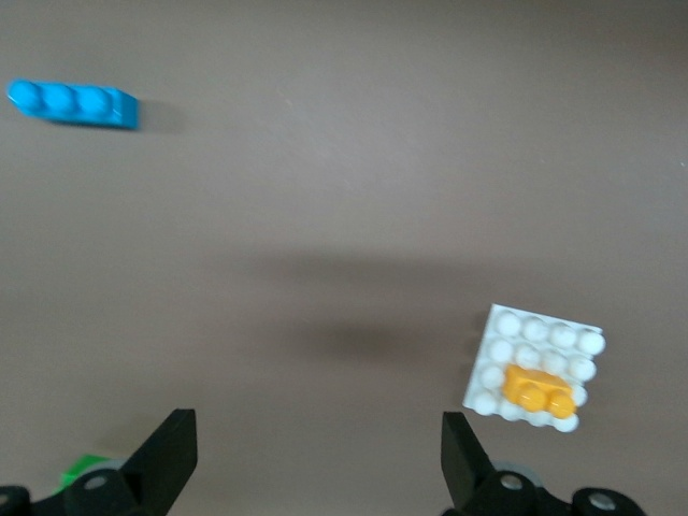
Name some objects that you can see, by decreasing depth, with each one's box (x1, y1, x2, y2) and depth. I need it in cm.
white toy brick plate: [463, 304, 605, 432], 46.6 cm
orange toy brick: [502, 364, 576, 419], 43.2 cm
blue toy brick: [8, 80, 138, 129], 37.7 cm

